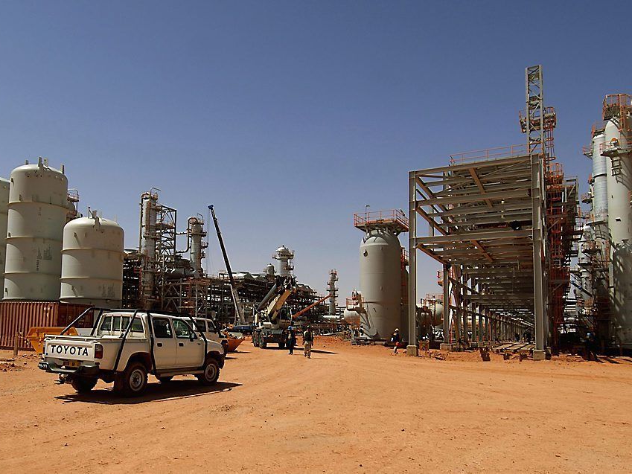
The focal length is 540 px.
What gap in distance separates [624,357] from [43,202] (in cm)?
3966

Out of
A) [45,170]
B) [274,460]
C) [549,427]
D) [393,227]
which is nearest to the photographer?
[274,460]

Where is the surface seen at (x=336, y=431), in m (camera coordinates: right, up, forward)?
(0.36, -3.37, 9.35)

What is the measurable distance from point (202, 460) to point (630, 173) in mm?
35313

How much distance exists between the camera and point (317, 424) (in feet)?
32.9

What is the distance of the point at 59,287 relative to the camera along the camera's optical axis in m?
40.5

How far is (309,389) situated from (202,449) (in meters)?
7.62

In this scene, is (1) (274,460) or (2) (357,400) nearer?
(1) (274,460)

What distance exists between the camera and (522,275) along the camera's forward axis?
4492 cm

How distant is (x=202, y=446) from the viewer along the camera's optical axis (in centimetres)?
822

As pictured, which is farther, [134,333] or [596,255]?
[596,255]

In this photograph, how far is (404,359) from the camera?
2975 centimetres

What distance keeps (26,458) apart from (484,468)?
6215 mm

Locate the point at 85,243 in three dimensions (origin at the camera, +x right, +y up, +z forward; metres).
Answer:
(-15.94, -0.47, 38.05)

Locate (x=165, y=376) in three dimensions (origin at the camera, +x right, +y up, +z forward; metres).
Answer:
(-3.95, -3.66, 14.35)

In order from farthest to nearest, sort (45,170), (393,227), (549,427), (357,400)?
1. (393,227)
2. (45,170)
3. (357,400)
4. (549,427)

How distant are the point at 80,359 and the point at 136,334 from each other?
1.58 metres

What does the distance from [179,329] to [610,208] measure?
102ft

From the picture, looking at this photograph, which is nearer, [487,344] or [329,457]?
[329,457]

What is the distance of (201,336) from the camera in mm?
15641

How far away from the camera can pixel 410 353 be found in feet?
103

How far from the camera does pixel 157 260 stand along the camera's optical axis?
57.0m

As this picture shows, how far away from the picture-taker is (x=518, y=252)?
1491 inches
